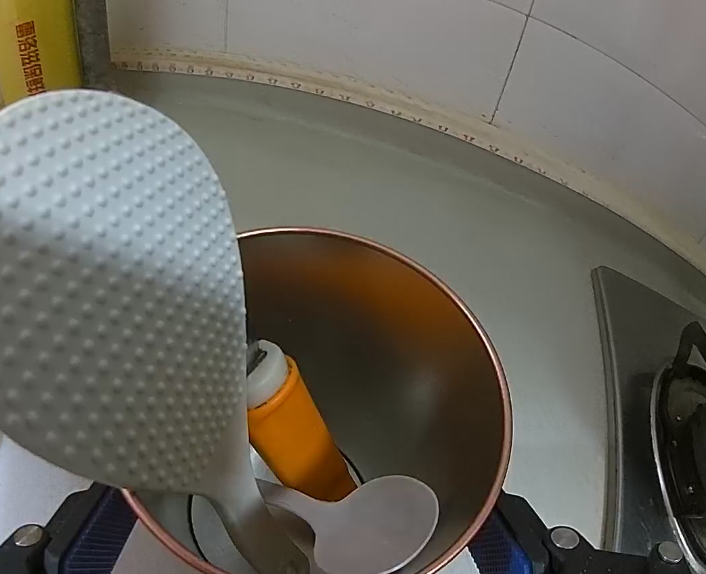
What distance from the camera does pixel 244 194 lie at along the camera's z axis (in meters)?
0.322

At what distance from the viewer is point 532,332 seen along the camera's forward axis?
0.287m

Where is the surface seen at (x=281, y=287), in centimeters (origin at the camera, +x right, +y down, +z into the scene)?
(-2.1, 0.0, 12.5)

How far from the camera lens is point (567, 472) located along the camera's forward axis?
21.6 cm

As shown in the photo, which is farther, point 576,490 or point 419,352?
point 576,490

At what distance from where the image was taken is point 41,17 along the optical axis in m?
0.236

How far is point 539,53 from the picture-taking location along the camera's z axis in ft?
1.065

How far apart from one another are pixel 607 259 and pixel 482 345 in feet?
1.198

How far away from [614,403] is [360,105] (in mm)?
349

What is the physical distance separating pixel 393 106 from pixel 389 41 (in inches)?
2.70

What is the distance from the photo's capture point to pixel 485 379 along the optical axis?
0.346ft

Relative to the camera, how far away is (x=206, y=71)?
0.401 m

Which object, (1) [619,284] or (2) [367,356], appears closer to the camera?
(2) [367,356]

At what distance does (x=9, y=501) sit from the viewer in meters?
0.134

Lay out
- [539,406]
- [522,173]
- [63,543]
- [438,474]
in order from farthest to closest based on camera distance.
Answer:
[522,173], [539,406], [438,474], [63,543]

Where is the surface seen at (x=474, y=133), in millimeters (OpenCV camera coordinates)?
(125, -155, 389)

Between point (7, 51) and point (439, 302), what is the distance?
1.380 feet

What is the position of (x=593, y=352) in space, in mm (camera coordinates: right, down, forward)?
(194, 45, 290)

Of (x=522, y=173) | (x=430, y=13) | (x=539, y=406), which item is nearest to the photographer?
(x=539, y=406)

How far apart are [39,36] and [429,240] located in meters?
0.396

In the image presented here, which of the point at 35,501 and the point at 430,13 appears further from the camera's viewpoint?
the point at 430,13

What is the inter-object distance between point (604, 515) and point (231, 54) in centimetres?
53.4

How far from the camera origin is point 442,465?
0.379 ft
